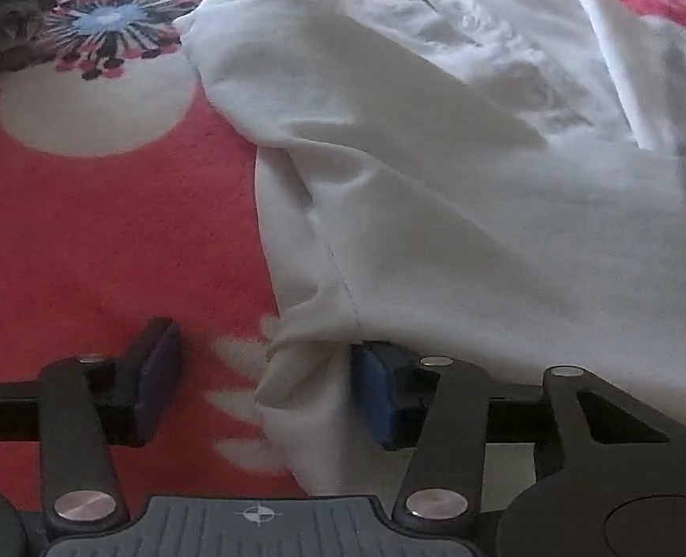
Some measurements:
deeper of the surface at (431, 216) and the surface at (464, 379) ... the surface at (431, 216)
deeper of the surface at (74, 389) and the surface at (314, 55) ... the surface at (314, 55)
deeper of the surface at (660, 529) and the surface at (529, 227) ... the surface at (529, 227)
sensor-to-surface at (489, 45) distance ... 28 cm
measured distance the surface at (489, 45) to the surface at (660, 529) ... 27 cm
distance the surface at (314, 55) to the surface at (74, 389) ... 18 cm
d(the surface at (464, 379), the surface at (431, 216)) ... 8 cm
